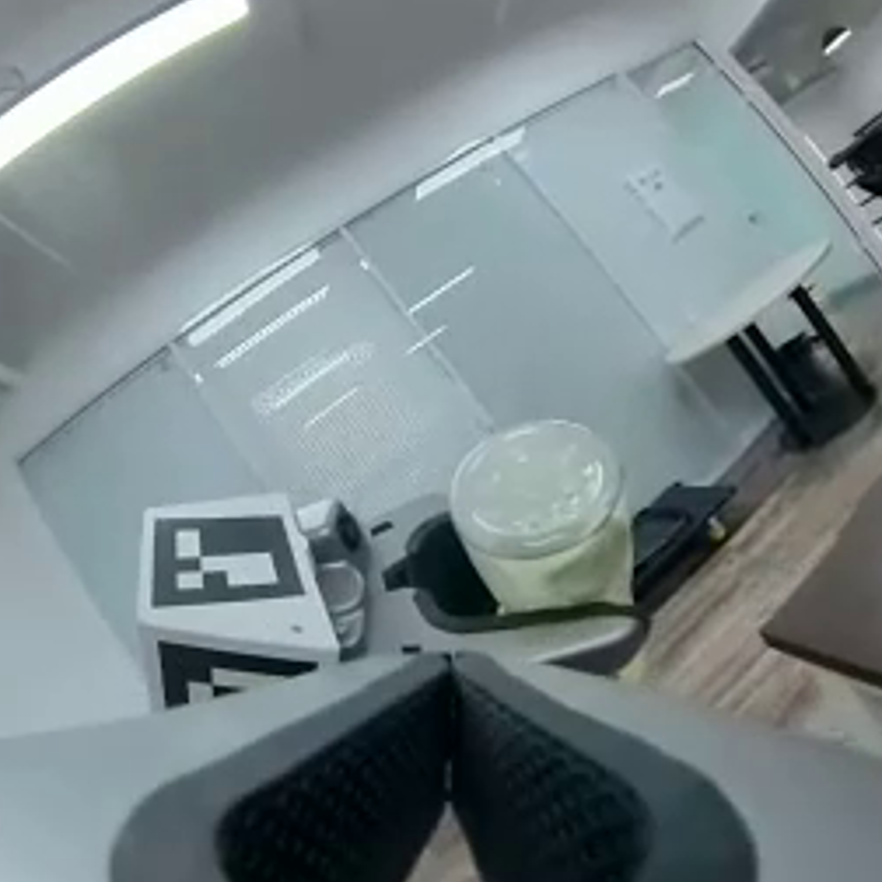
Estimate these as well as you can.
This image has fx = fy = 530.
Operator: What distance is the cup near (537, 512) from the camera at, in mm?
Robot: 183
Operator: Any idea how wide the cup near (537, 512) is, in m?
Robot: 0.063
